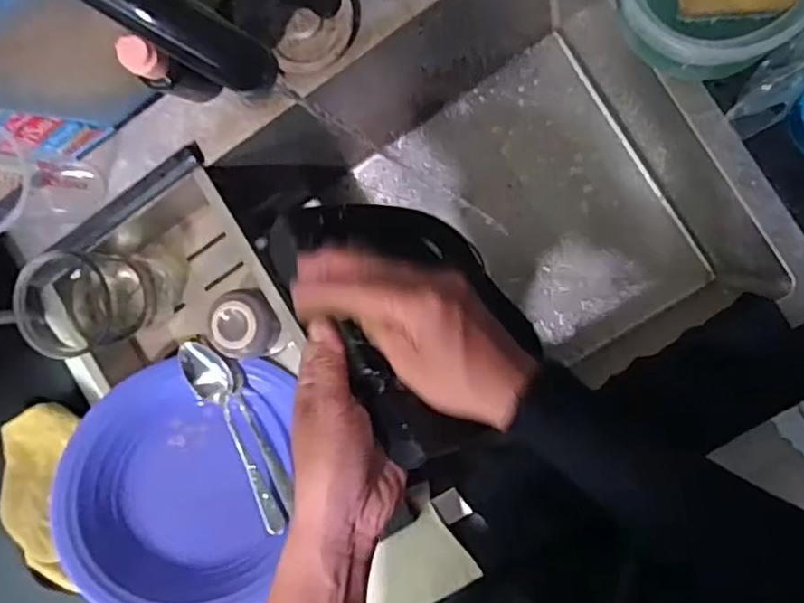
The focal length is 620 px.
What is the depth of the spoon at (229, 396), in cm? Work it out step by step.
Opposite edges: (187, 341), (286, 528)
True span parallel to the image plane ~ 18.9 cm
Apparent span = sqrt((286 - 187)**2 + (528 - 341)**2) = 212 px
Distance = focal length * true span / apparent span = 620 * 18.9 / 212 = 55.3 cm
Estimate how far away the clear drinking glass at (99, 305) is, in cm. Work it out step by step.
Opposite edges: (12, 301), (182, 303)
True span parallel to the image plane ~ 15.6 cm
Apparent span = sqrt((182 - 12)**2 + (303 - 301)**2) = 170 px
Distance = focal length * true span / apparent span = 620 * 15.6 / 170 = 56.9 cm
